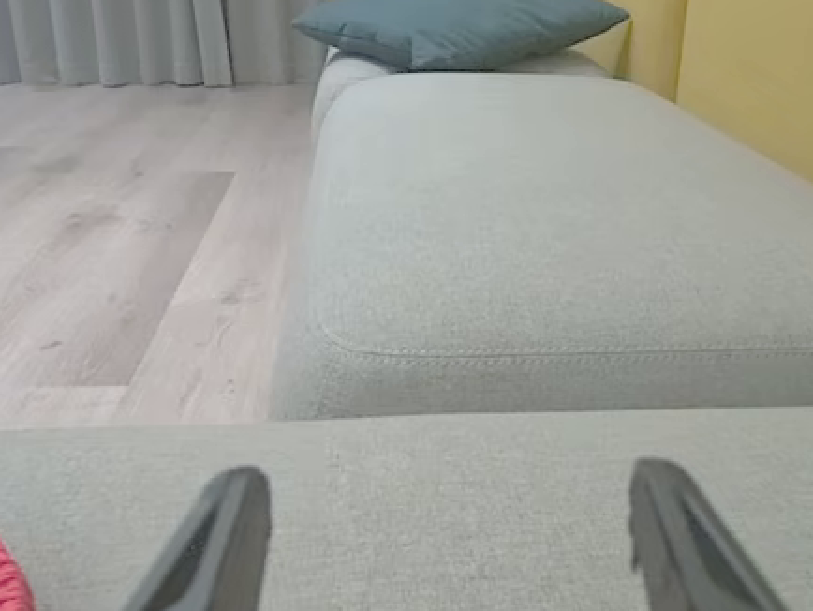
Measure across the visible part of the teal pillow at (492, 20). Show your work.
True size ≈ 64.1 cm
Edges: (295, 20), (620, 20)
Apparent size = 620 - 295 = 325 px
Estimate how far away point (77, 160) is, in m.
2.45
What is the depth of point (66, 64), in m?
3.50
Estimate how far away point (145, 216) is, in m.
2.03
